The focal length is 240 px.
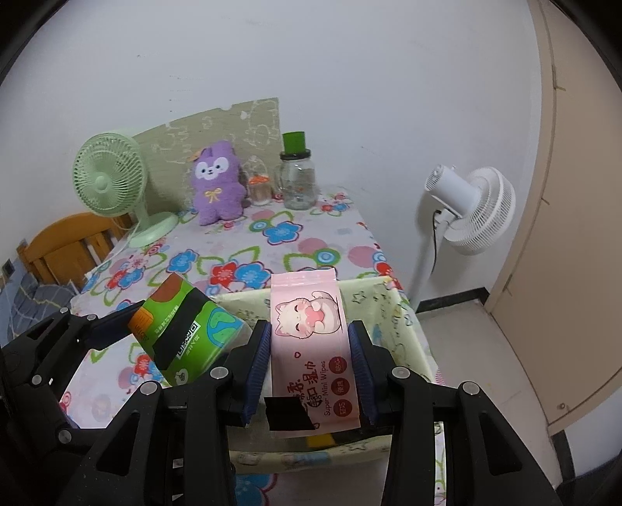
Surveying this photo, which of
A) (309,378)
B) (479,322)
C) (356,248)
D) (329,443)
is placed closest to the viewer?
(309,378)

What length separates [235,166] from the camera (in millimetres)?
555

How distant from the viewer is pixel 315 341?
0.115 m

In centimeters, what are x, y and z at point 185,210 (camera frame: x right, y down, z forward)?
(-38.8, -17.7, 66.7)

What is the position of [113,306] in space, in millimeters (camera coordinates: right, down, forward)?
(-390, 78, 356)

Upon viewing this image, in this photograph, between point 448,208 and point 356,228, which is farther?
point 448,208

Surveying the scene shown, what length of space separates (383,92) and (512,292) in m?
1.085

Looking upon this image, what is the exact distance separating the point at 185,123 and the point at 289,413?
2.331 feet

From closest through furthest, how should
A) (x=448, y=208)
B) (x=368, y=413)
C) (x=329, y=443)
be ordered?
(x=368, y=413) → (x=329, y=443) → (x=448, y=208)

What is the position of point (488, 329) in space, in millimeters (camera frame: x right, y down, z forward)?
(972, 339, 1000)

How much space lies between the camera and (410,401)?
61mm

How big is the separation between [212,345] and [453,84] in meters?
0.871

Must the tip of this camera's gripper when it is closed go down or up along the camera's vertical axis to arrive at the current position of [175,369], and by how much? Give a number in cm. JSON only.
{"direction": "down", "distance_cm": 2.0}

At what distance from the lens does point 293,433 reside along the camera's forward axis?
0.093 m

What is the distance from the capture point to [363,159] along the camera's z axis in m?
0.643

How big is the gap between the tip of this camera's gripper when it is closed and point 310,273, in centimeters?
3.5

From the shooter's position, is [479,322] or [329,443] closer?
[329,443]

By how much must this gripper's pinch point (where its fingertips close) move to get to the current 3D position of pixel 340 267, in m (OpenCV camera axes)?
(0.051, -0.036, 0.265)

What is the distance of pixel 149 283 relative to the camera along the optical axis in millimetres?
401

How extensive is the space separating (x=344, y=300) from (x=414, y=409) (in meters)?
0.173

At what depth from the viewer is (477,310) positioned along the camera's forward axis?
1.110 meters

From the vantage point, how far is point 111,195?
1.282 ft

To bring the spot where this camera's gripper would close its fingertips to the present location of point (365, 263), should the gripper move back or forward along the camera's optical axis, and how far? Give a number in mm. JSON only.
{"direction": "forward", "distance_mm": 268}

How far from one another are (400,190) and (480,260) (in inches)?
25.12

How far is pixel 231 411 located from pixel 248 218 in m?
0.543

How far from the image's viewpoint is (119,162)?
363 mm

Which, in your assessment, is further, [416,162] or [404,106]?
[416,162]
